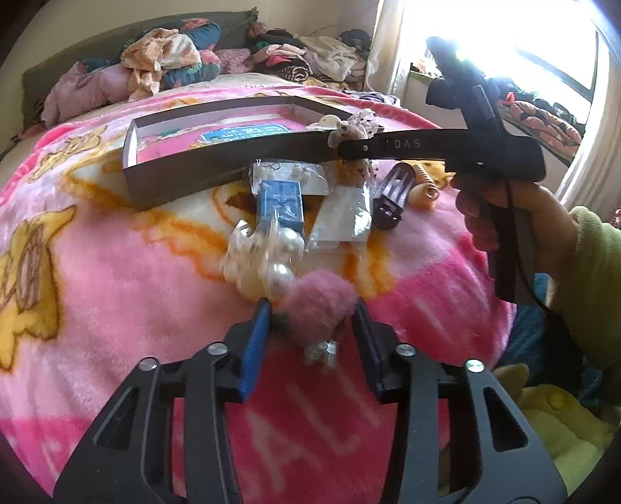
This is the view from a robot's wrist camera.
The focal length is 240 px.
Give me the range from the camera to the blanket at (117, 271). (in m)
It's 0.116 m away.
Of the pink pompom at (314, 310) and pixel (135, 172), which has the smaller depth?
The pink pompom at (314, 310) is in front.
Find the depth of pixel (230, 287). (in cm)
About 13.1 cm.
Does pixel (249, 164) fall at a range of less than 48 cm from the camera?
Yes.
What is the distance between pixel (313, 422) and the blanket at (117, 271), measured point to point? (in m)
I get 0.145 m.
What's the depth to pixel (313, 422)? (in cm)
Close to 9.1 cm.
